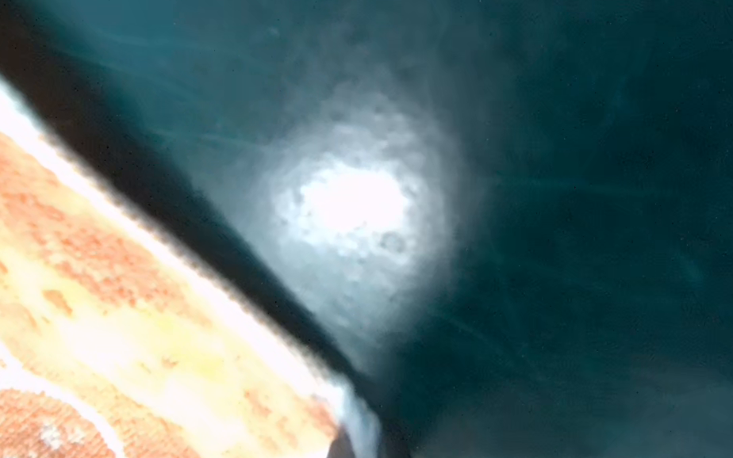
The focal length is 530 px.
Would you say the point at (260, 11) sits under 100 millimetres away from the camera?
Yes.

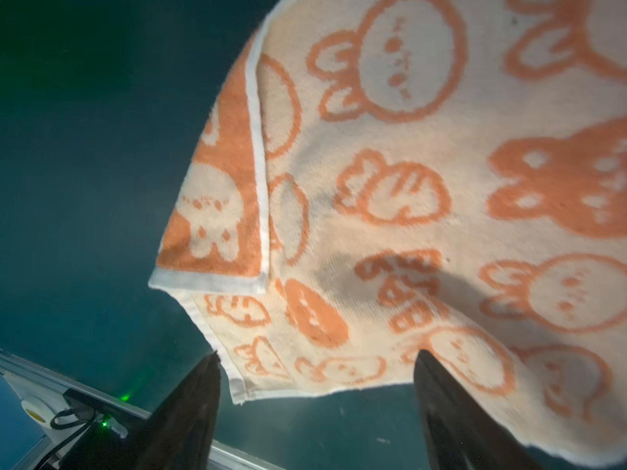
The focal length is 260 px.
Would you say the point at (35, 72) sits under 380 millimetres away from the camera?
Yes.

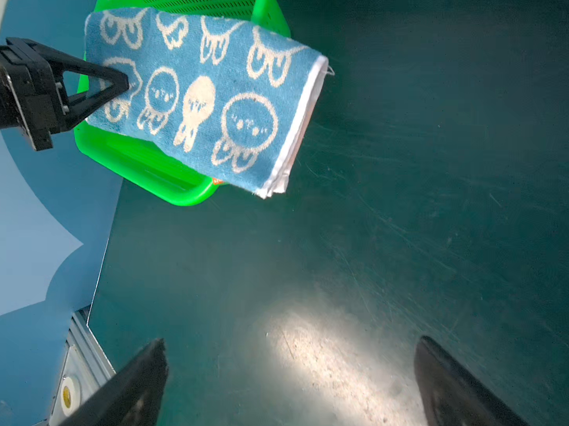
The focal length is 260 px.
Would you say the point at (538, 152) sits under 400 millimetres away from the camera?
Yes.

